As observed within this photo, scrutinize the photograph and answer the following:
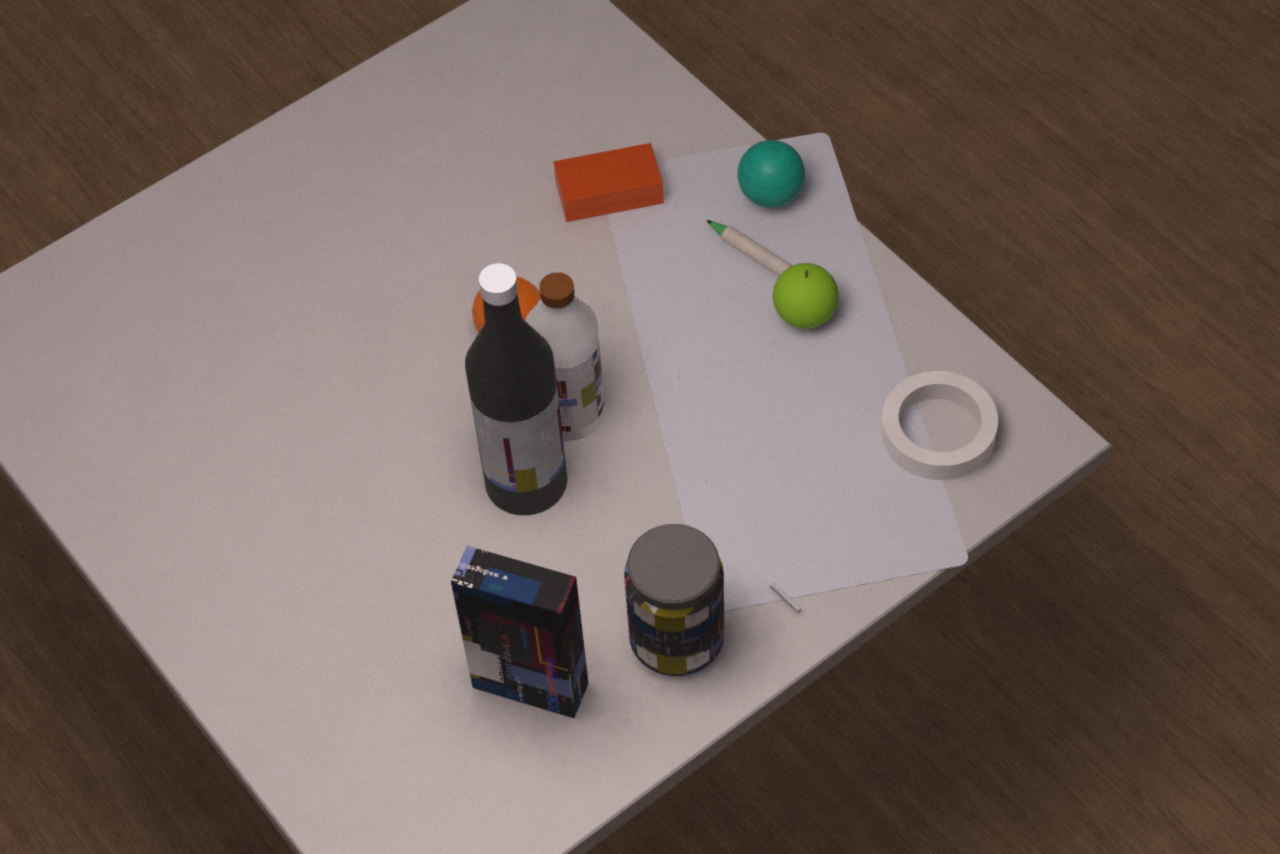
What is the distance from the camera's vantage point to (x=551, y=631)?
182.6 cm

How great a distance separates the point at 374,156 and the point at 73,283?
32.7 centimetres

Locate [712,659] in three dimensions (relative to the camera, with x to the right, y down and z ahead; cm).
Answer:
(6.3, 20.1, 196.2)

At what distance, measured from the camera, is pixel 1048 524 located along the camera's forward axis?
2743 millimetres

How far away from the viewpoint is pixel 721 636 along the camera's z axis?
1.955 metres

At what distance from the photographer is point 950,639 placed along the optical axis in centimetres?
265.9

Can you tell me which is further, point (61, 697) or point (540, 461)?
point (61, 697)

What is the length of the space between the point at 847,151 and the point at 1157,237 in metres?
0.430

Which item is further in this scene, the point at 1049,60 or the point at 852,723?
the point at 1049,60

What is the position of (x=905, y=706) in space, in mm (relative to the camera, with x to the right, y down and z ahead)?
(305, 321, 2612)

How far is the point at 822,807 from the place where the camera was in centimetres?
254.5

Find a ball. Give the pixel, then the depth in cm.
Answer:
(771, 173), 220.5 cm

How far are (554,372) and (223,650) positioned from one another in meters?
0.385

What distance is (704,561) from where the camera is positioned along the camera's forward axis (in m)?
1.880

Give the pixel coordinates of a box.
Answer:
(608, 182)

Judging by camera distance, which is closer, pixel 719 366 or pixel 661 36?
pixel 719 366

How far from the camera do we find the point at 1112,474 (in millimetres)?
2780

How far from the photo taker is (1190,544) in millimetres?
2720

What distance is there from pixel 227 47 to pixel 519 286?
1.272 metres
